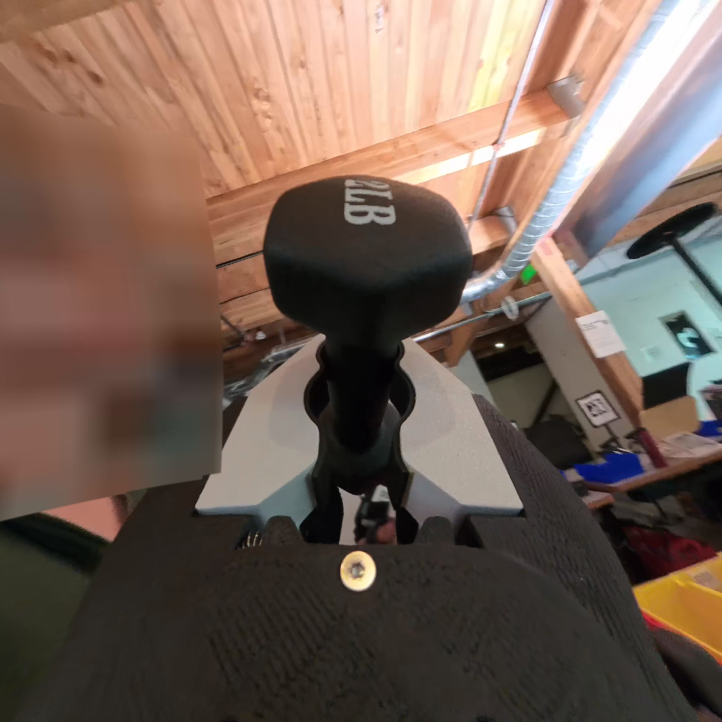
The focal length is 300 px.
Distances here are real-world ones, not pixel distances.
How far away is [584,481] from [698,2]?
2.389 metres

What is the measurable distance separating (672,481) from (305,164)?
3105mm

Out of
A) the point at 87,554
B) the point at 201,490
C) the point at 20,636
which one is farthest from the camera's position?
the point at 87,554

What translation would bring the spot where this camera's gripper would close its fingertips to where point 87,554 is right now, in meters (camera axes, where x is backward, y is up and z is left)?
(-0.060, -0.150, 0.192)

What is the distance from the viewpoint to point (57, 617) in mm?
178

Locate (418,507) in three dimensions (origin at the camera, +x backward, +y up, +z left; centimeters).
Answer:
(-7.2, -3.5, -1.4)

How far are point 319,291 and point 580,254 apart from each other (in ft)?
13.437

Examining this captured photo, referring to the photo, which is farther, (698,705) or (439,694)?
(698,705)

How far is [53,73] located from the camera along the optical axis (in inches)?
59.82

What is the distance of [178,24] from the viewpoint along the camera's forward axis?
4.915 feet

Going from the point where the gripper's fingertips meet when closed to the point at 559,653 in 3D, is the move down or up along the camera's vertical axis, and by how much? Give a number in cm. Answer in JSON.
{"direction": "down", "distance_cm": 5.4}

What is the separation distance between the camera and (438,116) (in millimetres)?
2320

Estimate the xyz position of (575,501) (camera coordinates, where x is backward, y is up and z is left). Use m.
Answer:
(-0.064, -0.030, -0.046)

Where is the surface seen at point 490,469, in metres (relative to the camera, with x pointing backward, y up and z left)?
(-0.072, -0.026, -0.030)

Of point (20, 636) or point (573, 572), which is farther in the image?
point (20, 636)

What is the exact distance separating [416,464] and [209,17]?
7.817 feet

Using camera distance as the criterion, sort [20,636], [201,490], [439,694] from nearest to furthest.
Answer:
1. [439,694]
2. [201,490]
3. [20,636]

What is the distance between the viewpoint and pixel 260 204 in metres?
2.286

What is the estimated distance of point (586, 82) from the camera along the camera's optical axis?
7.340 feet

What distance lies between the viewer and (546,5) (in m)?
1.445

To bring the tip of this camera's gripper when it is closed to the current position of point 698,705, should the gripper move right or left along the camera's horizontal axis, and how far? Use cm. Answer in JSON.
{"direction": "right", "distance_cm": 18.7}

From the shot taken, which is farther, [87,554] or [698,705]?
[87,554]

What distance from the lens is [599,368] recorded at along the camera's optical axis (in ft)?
9.746

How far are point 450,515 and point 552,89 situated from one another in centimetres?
344.8

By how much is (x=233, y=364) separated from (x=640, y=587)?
186.85 inches

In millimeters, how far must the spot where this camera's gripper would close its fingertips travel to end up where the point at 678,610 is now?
799

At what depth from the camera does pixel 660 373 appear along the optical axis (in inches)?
68.19
